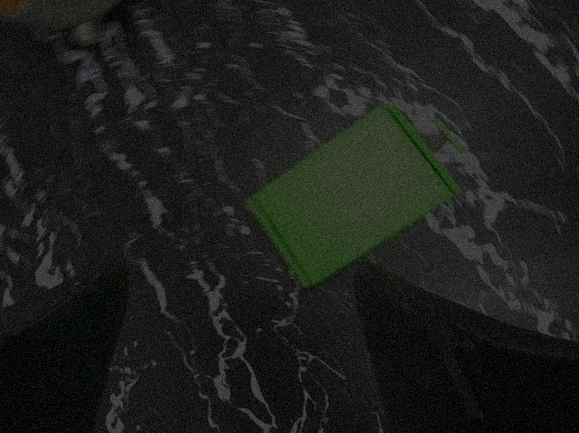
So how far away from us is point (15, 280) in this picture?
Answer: Point (15, 280) sits about 35.0cm away.
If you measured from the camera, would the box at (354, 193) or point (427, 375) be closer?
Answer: Point (427, 375), I think.
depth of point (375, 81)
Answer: The camera is 32.3cm from point (375, 81).
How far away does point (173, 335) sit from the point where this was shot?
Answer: It's about 32.3cm away.
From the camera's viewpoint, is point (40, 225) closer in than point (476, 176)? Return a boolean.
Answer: False
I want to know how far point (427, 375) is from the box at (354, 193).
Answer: They're about 20.4cm apart.
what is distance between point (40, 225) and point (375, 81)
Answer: It's about 33.0cm.
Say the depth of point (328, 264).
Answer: Roughly 28.8cm from the viewpoint.
